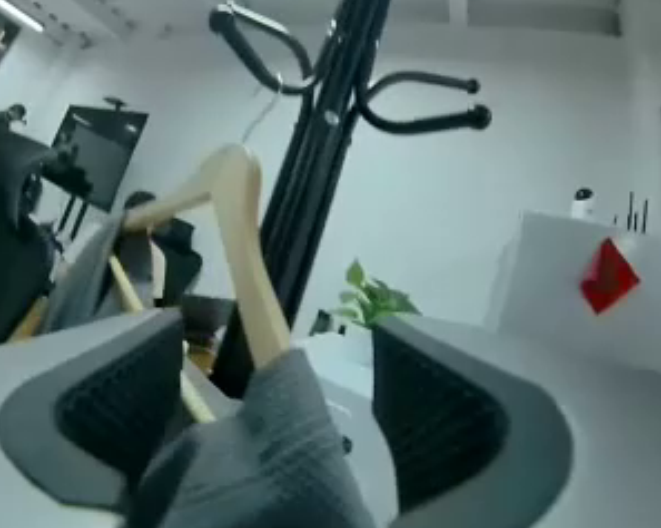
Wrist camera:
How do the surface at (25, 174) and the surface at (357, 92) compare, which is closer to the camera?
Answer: the surface at (357, 92)
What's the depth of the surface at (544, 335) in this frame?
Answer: 33.8 inches
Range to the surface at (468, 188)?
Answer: 57.8 inches
